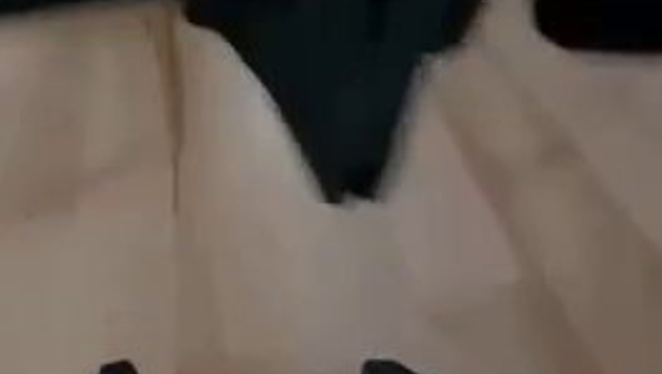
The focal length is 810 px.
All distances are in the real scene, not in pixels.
Any idea how far the spot at pixel (x=537, y=89) is from the spot at pixel (x=61, y=28)?
Answer: Just about 315 millimeters.
Estimate the distance between the camera and the spot at pixel (x=61, y=28).
Answer: The depth is 554 millimeters.
Which lies at a shorter distance from the camera: the spot at pixel (x=139, y=360) or the spot at pixel (x=537, y=89)?
Answer: I'd say the spot at pixel (x=139, y=360).
Give me the range from the camera to the spot at pixel (x=334, y=325).
Answer: Close to 305 millimeters.
How far is the spot at pixel (x=633, y=342) from where the picture was taken?
Answer: The depth is 297 millimeters.
Please give distance of the spot at pixel (x=309, y=202) from the spot at pixel (x=139, y=360).
Answer: That's roughly 115 millimeters.
The spot at pixel (x=229, y=287) is less than 620 millimeters from camera, true?
Answer: Yes.
Checking: how far is the spot at pixel (x=309, y=202) from my camera right now?
Answer: About 371 millimeters from the camera.
